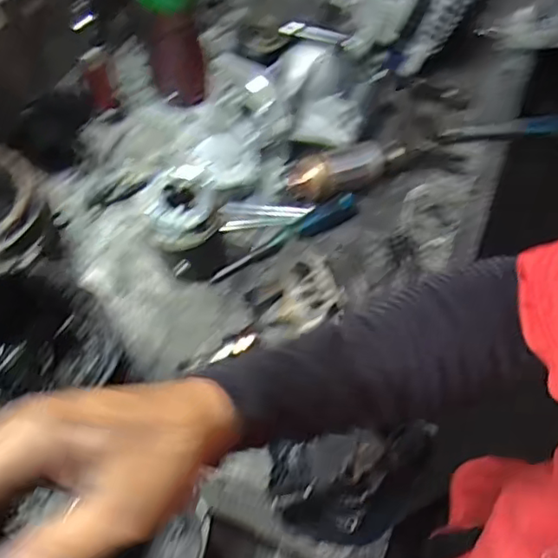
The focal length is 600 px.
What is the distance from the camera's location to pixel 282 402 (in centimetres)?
30.2

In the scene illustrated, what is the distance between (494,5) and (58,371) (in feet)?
2.435

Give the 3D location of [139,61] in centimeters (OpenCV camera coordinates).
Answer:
(-19.4, -30.0, 85.0)

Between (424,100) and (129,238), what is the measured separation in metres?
0.436

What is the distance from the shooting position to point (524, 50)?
35.05 inches

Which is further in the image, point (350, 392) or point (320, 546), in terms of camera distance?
point (320, 546)

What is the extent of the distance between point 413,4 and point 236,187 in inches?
13.13

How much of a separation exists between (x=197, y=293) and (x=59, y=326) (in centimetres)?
15.6

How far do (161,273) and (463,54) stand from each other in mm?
543

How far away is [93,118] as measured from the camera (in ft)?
2.501

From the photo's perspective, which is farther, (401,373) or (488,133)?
(488,133)

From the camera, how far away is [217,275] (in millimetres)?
672

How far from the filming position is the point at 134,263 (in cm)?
67.9

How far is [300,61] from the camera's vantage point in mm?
780

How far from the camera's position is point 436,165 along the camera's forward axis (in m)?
0.768

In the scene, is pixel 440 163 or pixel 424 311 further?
pixel 440 163

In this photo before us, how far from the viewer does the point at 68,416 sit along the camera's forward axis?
0.246m

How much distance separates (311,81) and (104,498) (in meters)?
0.621

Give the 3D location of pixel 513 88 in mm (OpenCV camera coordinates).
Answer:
(329, -266, 878)

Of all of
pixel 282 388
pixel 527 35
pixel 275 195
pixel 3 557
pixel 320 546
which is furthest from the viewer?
pixel 527 35

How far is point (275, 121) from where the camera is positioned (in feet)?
2.470

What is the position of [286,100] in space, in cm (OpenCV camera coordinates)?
(0.8, -20.7, 71.8)

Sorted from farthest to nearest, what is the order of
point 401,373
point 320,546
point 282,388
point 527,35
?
point 527,35
point 320,546
point 401,373
point 282,388
